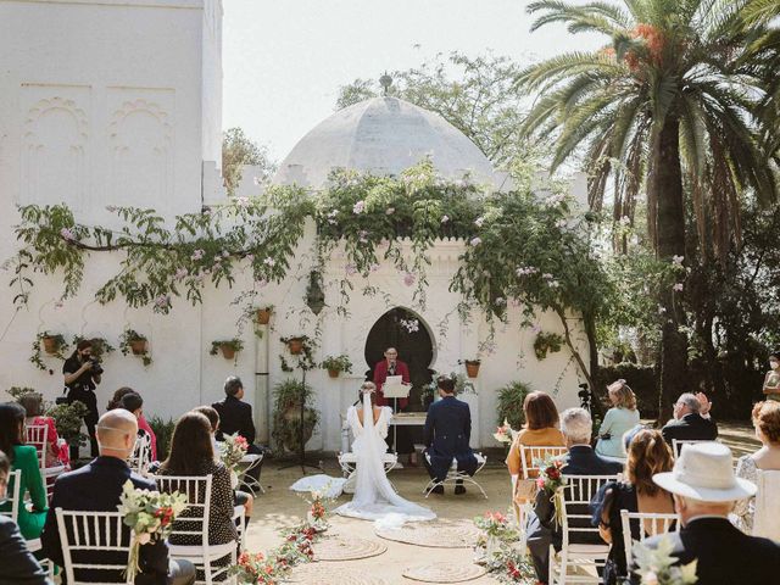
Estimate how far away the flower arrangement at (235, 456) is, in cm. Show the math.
Edge pixels: (236, 434), (236, 474)
Physical size ≈ 33.5 cm
Size in the image = 474 − 434 = 40 px
Focal length ≈ 910 px
Depth = focal length × physical size ÷ size in the image = 910 × 33.5 ÷ 40 = 762.1 cm
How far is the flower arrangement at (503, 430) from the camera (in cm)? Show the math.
Edge pixels: (505, 419), (505, 445)
Physical size ≈ 25.0 cm
Size in the image = 445 − 419 = 26 px
Depth = focal length × physical size ÷ size in the image = 910 × 25.0 ÷ 26 = 875.0 cm
